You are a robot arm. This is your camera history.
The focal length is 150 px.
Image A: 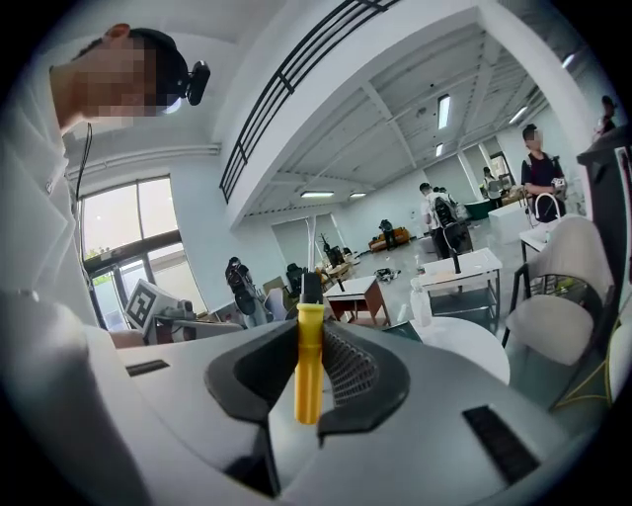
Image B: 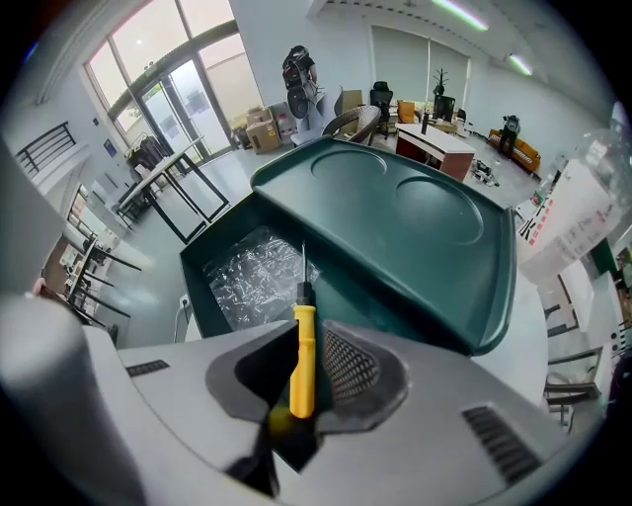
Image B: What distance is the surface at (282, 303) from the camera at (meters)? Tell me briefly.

0.14 m.

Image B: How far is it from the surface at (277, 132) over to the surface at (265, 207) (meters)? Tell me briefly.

I'd say 2.98 m.

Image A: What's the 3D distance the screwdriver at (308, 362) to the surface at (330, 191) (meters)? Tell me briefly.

4.08 m or so.

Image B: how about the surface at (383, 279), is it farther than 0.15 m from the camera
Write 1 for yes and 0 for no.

0

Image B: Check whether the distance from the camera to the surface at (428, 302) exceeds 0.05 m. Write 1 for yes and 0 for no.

1

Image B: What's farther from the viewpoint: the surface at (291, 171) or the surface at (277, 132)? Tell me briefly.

It's the surface at (277, 132).

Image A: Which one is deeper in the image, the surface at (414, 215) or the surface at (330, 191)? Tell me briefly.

My answer is the surface at (414, 215).

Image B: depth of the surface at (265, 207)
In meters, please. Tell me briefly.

Estimated at 0.18 m.

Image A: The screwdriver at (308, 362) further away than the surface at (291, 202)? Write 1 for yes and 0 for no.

0

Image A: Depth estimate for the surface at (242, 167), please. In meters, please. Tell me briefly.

That's 2.55 m.

